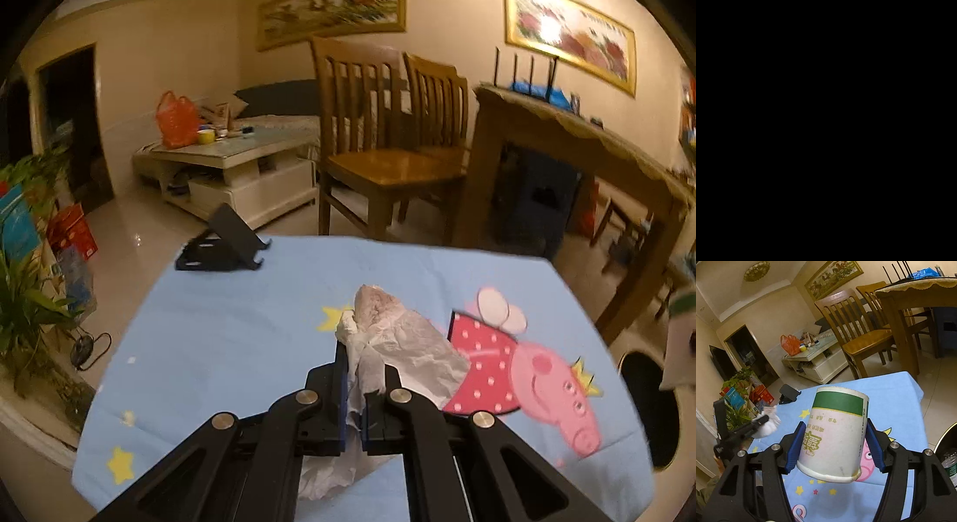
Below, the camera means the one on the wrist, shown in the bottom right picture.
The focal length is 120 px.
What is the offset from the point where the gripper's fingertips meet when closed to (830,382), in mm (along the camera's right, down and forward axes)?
(41, -152, 1453)

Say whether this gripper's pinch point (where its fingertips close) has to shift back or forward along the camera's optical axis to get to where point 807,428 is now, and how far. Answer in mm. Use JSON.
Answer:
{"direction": "back", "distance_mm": 30}

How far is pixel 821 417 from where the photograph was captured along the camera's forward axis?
0.093 m

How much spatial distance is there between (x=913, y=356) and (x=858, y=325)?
66.2 cm

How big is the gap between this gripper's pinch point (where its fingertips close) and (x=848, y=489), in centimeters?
15.6

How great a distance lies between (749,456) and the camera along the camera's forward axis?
0.066 m

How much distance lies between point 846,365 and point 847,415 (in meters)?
1.603

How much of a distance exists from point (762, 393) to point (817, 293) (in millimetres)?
2939

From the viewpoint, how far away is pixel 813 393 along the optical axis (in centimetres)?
53.7

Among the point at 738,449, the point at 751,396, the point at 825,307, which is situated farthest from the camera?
the point at 751,396

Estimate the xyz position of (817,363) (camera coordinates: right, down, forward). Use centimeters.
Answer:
(-11.2, -34.5, 149.9)

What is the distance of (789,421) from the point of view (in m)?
0.463

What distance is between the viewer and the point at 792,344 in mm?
1995

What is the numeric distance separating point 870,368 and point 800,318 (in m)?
3.143

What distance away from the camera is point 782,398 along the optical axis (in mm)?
637

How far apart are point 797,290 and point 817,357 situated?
337.8cm

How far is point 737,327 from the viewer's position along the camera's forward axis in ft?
8.289

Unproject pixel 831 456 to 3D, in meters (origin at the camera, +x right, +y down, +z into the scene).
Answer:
(0.003, 0.046, 0.079)

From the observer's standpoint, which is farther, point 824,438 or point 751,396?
point 751,396

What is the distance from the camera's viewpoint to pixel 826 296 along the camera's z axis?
2538 millimetres

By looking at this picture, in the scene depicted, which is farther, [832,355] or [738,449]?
[832,355]

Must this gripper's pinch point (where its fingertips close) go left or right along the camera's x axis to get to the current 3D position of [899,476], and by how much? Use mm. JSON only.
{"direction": "right", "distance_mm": 29}

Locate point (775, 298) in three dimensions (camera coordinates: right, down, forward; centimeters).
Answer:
(-162.5, -283.9, 277.1)

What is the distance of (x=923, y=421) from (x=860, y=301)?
1.193 metres

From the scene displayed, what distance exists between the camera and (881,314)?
984 mm

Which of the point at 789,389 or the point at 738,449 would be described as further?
the point at 789,389

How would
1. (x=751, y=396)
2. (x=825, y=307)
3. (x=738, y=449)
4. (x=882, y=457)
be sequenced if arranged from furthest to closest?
(x=751, y=396) → (x=825, y=307) → (x=738, y=449) → (x=882, y=457)
